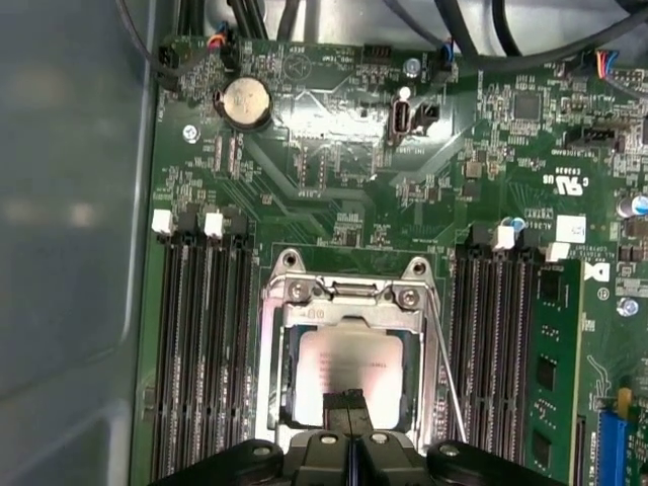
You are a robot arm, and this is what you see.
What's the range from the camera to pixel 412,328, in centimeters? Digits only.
16.6
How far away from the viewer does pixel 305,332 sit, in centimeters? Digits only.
16.5
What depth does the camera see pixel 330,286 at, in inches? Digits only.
6.6
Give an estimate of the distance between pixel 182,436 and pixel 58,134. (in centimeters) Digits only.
12.6
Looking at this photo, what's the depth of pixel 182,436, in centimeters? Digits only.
16.9
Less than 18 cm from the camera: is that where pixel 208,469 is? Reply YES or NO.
YES
